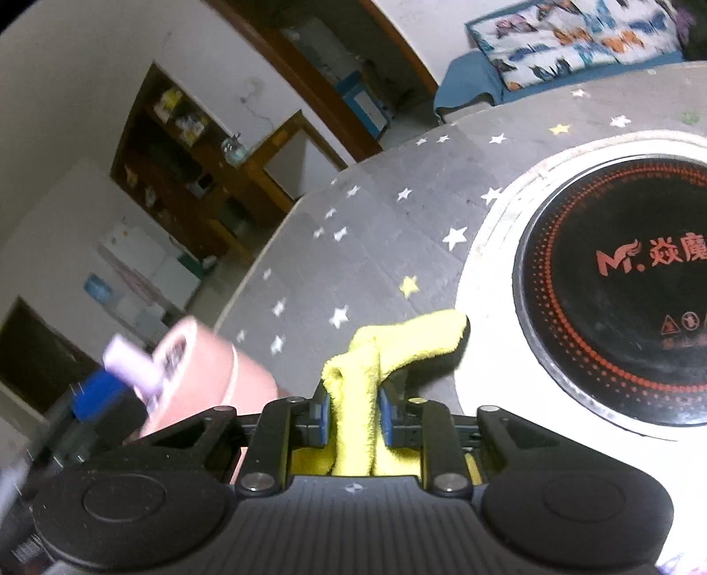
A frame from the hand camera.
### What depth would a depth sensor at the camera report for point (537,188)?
25.4 cm

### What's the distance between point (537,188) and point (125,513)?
33.4 cm

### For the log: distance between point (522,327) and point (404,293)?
11.5 cm

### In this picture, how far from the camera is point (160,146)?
305.7 cm

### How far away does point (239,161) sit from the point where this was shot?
234.5 cm

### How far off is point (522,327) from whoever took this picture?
19.2 cm

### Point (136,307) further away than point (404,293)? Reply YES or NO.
YES

